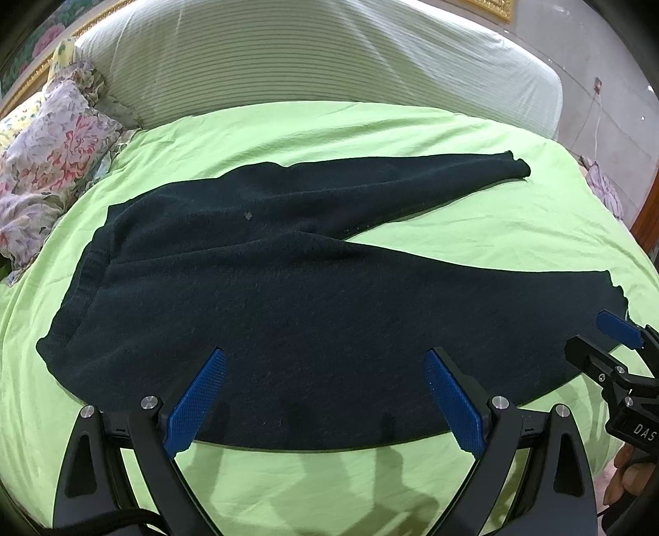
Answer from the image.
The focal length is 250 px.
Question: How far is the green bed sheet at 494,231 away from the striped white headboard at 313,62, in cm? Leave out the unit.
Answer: 49.6

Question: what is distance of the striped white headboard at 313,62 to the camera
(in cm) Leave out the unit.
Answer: 41.1

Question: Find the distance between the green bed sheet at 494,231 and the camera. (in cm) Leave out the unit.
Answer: 26.7

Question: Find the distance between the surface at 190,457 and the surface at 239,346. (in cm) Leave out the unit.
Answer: 10.3

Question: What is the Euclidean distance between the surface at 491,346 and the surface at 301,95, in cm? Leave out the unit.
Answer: 59.3

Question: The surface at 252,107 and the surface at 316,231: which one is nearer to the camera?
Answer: surface at 316,231

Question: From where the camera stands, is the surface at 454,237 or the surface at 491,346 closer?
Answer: surface at 491,346

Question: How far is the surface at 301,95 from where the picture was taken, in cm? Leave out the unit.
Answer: 47.5

